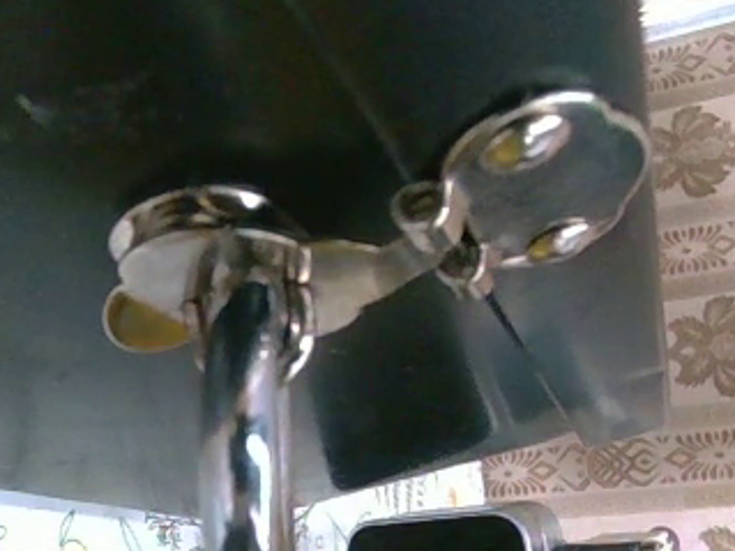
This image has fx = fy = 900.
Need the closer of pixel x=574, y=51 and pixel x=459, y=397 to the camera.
Pixel x=574, y=51.

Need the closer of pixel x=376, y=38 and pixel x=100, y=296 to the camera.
Pixel x=376, y=38.

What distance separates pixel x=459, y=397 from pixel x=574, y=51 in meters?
0.083 m.

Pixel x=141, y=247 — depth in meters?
0.073 m.

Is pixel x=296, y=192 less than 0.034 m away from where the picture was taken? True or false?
False.

